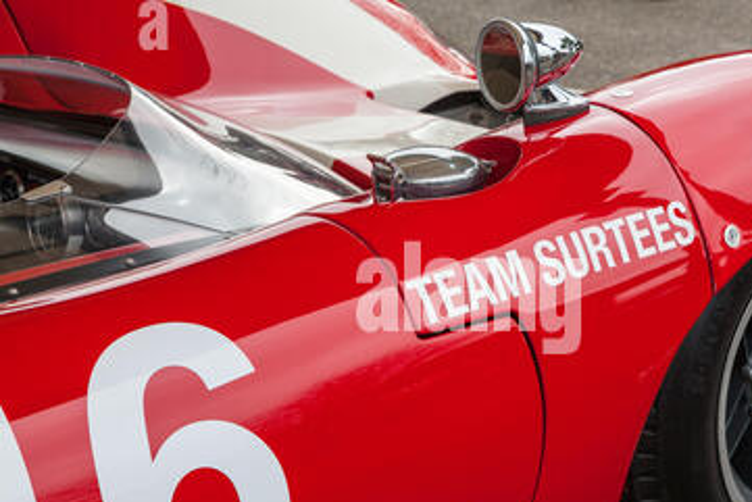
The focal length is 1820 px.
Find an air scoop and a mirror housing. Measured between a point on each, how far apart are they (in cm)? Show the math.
Air scoop: at (428, 173), depth ≈ 187.2 cm
Mirror housing: at (528, 69), depth ≈ 198.1 cm
Gap in the image plane ≈ 16.2 cm
Depth gap = 198.1 − 187.2 = 10.9 cm
Distance = √(gap in the image plane² + depth gap²) = √(16.2² + 10.9²) = 19.5 cm
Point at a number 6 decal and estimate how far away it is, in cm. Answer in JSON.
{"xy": [178, 459], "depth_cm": 163.7}
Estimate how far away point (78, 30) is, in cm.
280.0
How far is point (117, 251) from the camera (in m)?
1.914
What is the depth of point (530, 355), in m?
1.808
